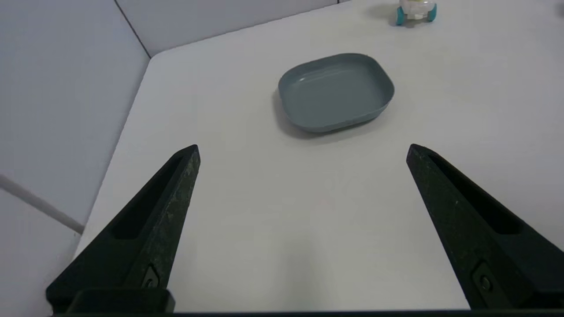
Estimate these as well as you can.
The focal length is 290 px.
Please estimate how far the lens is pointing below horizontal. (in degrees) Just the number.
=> 47
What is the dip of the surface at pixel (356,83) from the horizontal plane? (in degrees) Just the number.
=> 3
